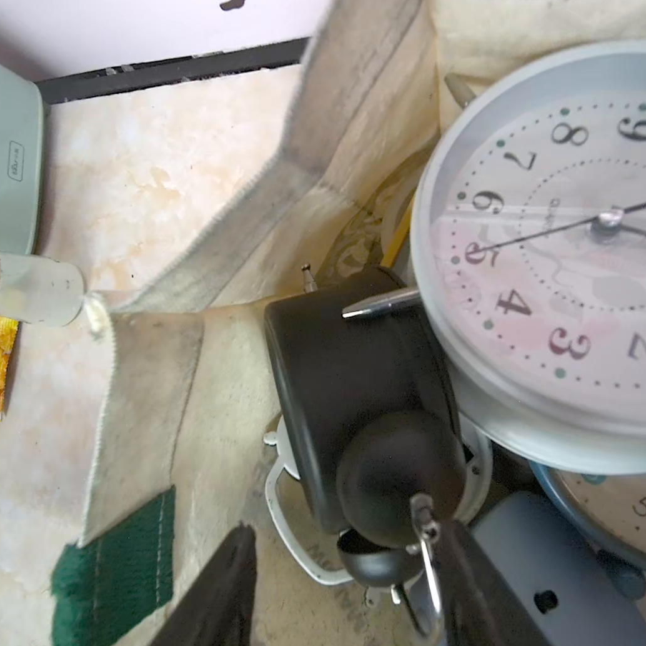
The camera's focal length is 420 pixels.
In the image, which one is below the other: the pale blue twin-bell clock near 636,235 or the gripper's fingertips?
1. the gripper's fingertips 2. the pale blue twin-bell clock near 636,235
1
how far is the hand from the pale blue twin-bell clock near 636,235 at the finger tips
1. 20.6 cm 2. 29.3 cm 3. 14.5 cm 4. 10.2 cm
4
